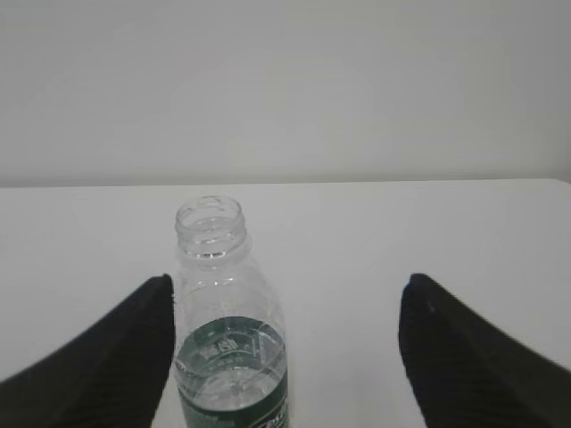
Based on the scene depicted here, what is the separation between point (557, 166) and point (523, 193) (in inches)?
4.39

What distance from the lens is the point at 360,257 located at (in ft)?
1.34

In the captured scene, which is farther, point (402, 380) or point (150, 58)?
point (150, 58)

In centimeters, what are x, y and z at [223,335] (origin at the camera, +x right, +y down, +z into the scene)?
(-2.9, 6.3, 20.0)

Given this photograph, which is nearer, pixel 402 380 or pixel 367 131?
pixel 402 380

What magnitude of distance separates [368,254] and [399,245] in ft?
0.11

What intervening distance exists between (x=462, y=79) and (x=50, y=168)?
505 mm

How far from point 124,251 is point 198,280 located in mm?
275

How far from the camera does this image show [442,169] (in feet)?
1.83

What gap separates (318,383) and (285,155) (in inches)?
11.90

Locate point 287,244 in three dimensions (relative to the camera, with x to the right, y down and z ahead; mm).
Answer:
(0, 47, 433)

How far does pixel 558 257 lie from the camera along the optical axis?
39.0 centimetres

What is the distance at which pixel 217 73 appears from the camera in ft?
1.60

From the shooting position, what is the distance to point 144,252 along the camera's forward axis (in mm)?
435

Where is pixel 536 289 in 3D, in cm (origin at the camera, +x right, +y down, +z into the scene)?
(20.3, 7.5, 36.0)

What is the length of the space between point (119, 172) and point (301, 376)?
0.37 metres

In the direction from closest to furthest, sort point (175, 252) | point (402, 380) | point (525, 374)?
point (525, 374), point (402, 380), point (175, 252)

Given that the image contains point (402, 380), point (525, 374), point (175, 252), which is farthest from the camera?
point (175, 252)

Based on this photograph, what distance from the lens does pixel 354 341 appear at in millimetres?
329

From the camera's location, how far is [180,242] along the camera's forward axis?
189mm

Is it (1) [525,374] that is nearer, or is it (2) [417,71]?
(1) [525,374]

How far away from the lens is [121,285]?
1.304ft

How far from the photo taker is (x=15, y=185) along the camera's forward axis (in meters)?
0.57
